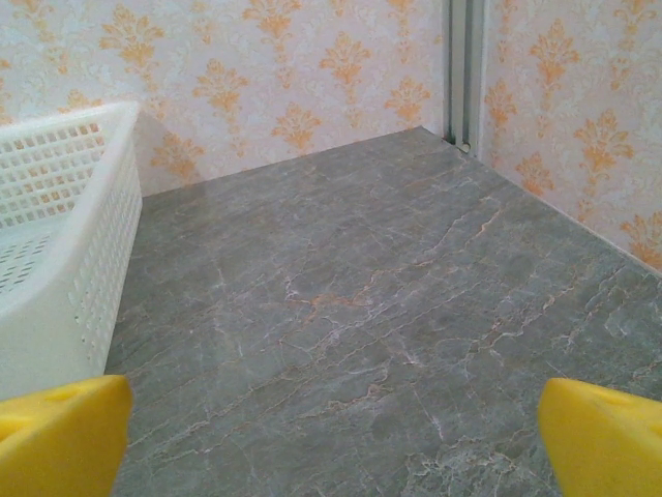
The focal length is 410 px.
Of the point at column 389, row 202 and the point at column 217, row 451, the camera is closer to the point at column 217, row 451.
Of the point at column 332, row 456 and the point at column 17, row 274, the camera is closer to the point at column 332, row 456.
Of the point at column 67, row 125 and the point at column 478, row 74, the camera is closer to the point at column 67, row 125.
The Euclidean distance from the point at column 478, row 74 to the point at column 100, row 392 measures 0.497 m.
